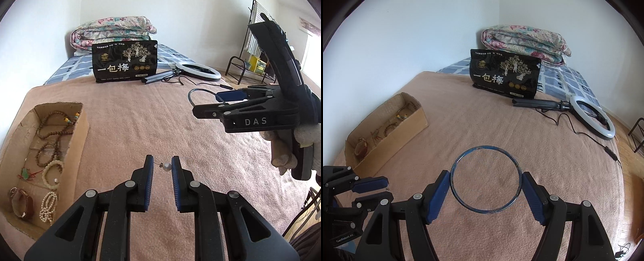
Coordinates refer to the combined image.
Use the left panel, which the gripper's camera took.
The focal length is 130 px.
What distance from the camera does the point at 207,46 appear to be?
1569mm

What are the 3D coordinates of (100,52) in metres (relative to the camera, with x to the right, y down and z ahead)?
(-0.206, -0.266, 0.345)

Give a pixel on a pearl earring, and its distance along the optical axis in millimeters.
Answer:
(166,167), 141 millimeters

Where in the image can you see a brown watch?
(20,202)

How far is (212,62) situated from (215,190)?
2.168 m

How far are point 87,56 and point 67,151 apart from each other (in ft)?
3.141

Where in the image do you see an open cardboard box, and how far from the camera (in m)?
(77,141), 0.188 m

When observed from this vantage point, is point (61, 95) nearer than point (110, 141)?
No

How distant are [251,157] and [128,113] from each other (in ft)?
1.086

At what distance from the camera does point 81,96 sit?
1.141ft

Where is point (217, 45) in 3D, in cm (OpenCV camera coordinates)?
(91.3, -134.8, 158.3)

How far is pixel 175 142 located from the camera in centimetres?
26.4

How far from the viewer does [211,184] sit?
0.203 metres

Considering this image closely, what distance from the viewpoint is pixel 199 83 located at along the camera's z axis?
0.504m

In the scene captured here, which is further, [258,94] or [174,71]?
[174,71]

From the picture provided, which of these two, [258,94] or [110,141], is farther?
[110,141]

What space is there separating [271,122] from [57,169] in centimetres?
31.0

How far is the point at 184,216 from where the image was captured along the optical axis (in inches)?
6.35

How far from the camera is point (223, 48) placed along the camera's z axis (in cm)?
164.2

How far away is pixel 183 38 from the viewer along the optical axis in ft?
4.624
